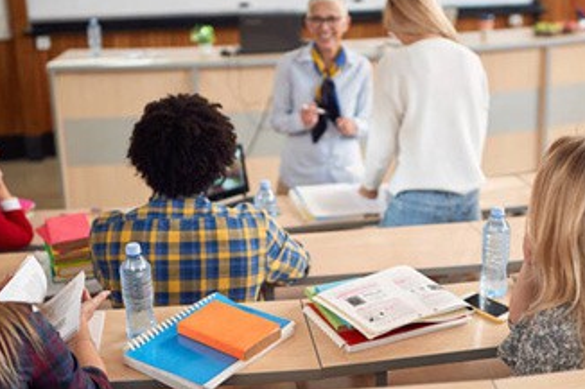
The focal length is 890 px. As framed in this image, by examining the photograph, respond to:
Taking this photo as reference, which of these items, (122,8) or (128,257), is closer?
(128,257)

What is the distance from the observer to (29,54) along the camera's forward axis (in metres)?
7.04

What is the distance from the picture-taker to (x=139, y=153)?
2.58m

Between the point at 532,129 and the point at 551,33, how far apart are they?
2.26 ft

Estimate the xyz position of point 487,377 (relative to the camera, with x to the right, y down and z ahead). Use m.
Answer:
(0.59, 0.55, 2.64)

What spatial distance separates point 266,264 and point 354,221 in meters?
1.16

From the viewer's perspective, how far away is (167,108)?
264cm

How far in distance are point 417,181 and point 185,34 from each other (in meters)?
4.06

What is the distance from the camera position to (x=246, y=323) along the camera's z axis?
92.7 inches

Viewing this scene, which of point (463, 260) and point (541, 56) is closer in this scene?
point (463, 260)

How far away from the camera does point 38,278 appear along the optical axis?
246 cm

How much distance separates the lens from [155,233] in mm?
2517

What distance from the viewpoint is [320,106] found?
4.33m

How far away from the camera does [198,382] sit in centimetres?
215

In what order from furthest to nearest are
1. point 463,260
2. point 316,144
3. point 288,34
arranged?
point 288,34 > point 316,144 > point 463,260

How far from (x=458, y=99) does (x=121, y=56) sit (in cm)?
296

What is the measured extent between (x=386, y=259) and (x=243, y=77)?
9.29 feet

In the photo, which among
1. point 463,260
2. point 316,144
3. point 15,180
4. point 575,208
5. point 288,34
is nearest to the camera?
point 575,208

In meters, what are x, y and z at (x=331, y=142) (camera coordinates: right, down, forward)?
(0.19, -0.25, 4.31)

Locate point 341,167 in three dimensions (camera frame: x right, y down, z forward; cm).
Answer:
(24, -13, 436)

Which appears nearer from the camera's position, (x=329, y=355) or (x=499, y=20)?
(x=329, y=355)

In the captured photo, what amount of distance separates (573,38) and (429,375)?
4069 mm

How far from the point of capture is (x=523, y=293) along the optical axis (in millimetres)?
2205
